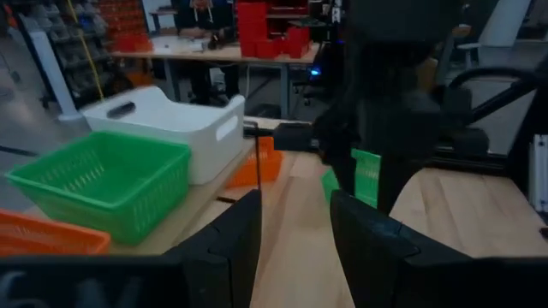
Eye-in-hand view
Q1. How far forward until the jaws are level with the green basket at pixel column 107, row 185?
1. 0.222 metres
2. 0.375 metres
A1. 1

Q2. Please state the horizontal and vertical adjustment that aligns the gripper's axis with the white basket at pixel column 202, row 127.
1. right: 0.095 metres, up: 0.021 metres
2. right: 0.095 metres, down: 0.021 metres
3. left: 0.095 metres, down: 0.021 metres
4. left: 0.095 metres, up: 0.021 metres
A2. 3

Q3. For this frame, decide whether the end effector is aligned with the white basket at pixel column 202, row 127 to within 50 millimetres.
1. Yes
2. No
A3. 2

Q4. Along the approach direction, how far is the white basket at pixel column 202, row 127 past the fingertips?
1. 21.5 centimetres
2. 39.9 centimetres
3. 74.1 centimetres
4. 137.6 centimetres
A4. 1

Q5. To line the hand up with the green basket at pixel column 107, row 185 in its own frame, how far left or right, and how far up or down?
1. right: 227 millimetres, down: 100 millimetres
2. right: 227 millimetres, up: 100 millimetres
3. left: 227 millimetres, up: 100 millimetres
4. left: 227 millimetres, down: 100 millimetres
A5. 4

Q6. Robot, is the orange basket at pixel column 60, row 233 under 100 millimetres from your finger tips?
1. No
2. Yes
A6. 1

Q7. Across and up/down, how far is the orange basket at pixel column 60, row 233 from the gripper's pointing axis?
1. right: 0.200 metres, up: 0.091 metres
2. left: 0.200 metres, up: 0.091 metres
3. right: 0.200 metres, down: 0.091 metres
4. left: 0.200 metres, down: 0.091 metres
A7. 4

